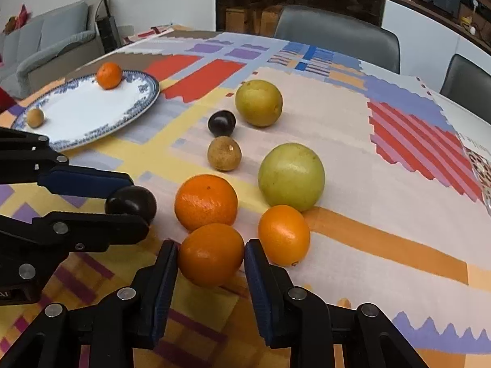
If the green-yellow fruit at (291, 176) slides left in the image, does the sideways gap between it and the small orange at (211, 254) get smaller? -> yes
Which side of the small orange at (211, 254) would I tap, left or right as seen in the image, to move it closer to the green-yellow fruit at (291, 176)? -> left
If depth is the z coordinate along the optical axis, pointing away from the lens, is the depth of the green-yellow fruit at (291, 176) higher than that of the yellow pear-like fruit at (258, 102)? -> no
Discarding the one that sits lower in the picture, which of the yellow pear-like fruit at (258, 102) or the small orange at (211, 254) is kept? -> the yellow pear-like fruit
